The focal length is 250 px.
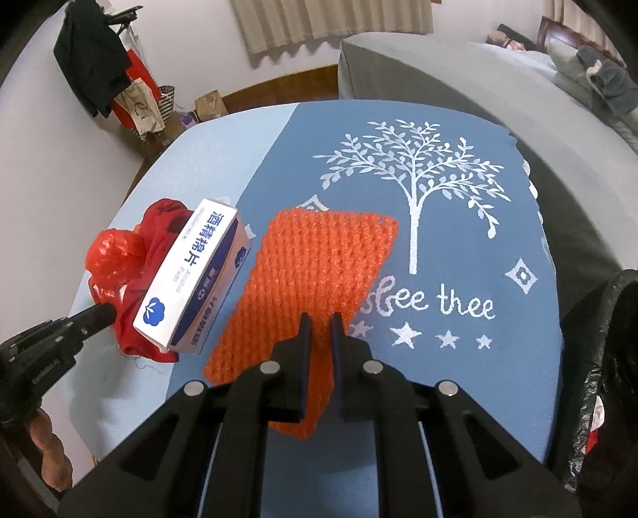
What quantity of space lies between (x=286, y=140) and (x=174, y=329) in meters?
0.257

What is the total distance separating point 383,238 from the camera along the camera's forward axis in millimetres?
143

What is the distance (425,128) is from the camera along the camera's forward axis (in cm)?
25.4

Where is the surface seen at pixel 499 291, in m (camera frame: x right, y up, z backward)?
(0.133, -0.022, -0.145)

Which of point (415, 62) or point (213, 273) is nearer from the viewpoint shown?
point (213, 273)

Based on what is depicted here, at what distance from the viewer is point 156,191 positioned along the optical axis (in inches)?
11.73

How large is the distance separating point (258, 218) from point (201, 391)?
7.02 inches

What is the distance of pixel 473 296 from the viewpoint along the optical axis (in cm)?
14.8

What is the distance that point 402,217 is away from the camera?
0.629 feet

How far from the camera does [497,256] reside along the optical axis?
0.158 meters

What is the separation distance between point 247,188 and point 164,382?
8.20 inches

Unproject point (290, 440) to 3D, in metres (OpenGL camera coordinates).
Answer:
(-0.019, -0.113, -0.123)

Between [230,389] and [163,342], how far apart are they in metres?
0.081

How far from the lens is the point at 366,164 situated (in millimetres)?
233

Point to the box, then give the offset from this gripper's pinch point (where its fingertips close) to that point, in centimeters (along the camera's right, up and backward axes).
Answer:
[191,279], offset (-7.9, 2.6, -0.4)

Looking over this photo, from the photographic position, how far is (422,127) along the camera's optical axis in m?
0.256

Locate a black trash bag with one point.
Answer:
(610, 358)

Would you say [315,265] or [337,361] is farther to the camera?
[315,265]

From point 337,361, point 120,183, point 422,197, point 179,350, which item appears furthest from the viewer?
point 120,183
